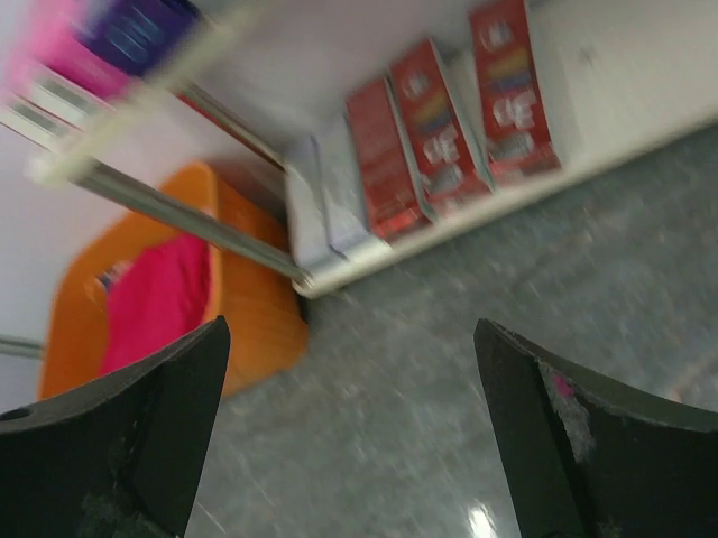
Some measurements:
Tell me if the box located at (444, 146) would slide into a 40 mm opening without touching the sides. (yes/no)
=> no
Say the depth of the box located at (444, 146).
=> 416 mm
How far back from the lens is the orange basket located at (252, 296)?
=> 491 mm
